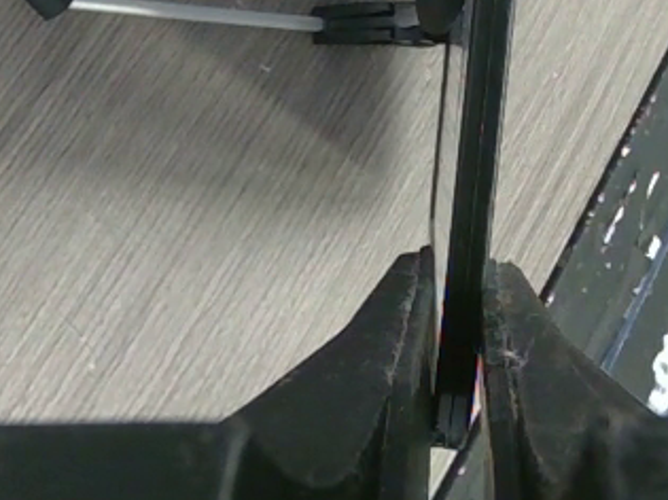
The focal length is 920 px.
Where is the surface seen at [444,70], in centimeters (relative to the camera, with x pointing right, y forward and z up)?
(4.3, 34.8, 6.9)

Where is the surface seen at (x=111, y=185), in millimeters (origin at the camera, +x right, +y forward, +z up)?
(-66, 288, 20)

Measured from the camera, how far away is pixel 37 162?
27.4cm

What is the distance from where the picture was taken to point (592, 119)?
16.16 inches

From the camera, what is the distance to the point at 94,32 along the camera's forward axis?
274mm

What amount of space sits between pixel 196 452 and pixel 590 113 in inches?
15.50

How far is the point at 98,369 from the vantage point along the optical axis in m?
0.299

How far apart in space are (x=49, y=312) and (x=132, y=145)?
0.055 meters

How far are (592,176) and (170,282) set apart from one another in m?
0.210

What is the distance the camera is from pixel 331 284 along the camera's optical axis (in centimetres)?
34.3

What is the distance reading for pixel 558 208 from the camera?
1.338 feet

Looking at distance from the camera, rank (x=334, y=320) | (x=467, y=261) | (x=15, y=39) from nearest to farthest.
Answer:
(x=467, y=261)
(x=15, y=39)
(x=334, y=320)

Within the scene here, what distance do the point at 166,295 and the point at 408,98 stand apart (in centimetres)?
11.5

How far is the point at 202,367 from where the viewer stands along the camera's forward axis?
32.0 centimetres

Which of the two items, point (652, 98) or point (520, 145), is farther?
point (652, 98)

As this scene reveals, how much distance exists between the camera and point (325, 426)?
8.1cm

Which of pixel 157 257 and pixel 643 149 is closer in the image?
pixel 157 257

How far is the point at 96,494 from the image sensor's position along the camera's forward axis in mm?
36

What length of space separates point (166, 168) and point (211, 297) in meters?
0.047

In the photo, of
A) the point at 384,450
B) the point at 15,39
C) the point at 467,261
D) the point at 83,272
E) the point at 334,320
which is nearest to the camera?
the point at 384,450

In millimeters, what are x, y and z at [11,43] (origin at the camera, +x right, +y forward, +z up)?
(-88, 263, 57)

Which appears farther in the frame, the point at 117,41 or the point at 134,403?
the point at 134,403

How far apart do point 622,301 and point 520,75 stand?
139 millimetres
